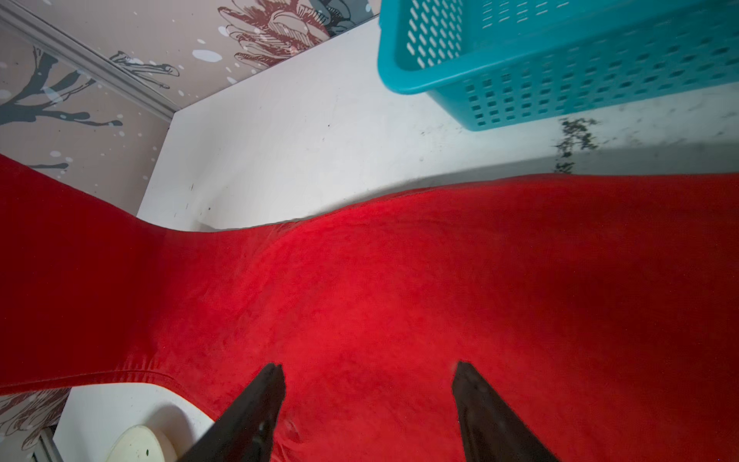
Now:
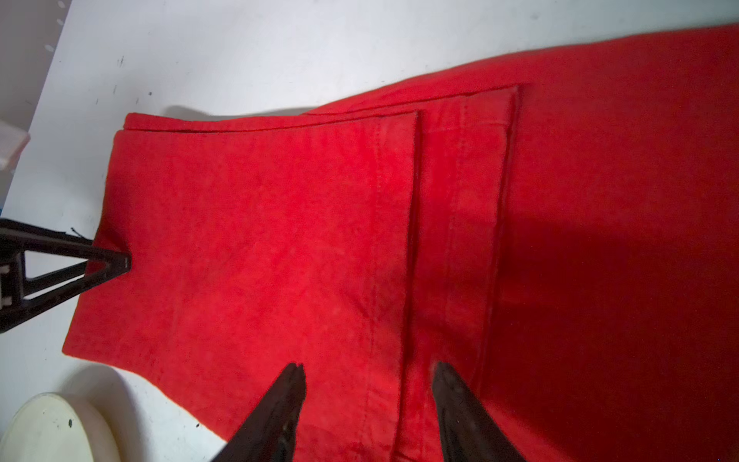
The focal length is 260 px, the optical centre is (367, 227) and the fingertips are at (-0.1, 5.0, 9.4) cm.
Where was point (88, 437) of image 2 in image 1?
[164, 454]
